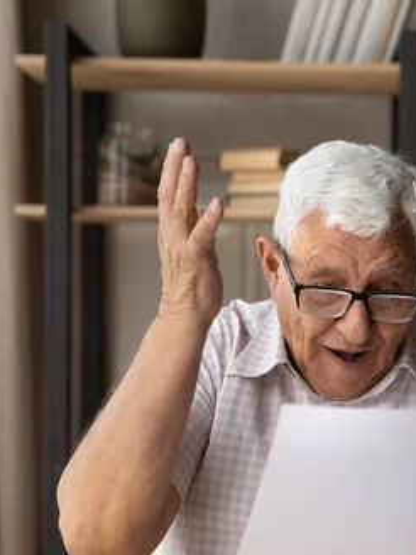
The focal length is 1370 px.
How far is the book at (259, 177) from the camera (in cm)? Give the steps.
Edges: (227, 173), (284, 172)
Physical size: about 11.5 cm
Apparent size = sqrt((284 - 227)^2 + (173 - 172)^2) = 57 px
Depth = focal length * physical size / apparent size = 1370 * 11.5 / 57 = 276.4 cm
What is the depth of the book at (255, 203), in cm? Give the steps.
Edges: (225, 205), (277, 204)
Physical size: about 10.5 cm
Apparent size = sqrt((277 - 225)^2 + (205 - 204)^2) = 52 px
Depth = focal length * physical size / apparent size = 1370 * 10.5 / 52 = 276.6 cm
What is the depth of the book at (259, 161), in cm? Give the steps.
Edges: (218, 159), (298, 156)
Physical size: about 16.2 cm
Apparent size = sqrt((298 - 218)^2 + (159 - 156)^2) = 80 px
Depth = focal length * physical size / apparent size = 1370 * 16.2 / 80 = 277.4 cm
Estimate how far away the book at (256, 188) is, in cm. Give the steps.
Edges: (227, 188), (279, 190)
Physical size: about 10.6 cm
Apparent size = sqrt((279 - 227)^2 + (190 - 188)^2) = 52 px
Depth = focal length * physical size / apparent size = 1370 * 10.6 / 52 = 279.3 cm
